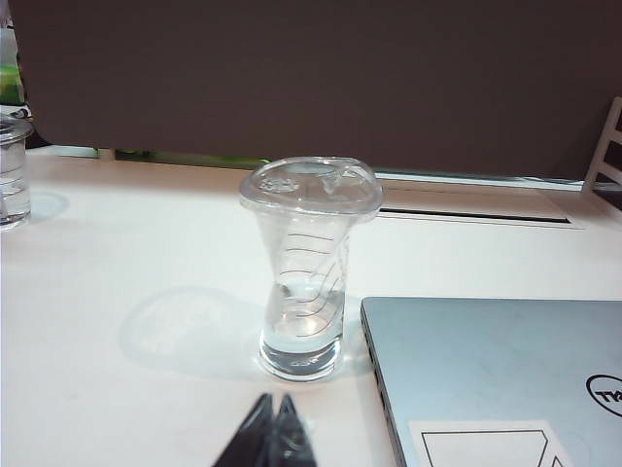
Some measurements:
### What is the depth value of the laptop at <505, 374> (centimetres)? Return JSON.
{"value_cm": 31.4}

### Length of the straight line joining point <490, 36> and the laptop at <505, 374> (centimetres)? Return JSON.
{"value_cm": 49.4}

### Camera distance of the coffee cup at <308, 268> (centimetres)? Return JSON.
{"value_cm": 28.6}

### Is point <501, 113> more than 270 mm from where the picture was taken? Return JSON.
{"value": true}

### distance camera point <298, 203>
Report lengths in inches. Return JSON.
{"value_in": 10.2}

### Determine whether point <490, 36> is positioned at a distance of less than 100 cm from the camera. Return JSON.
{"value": true}

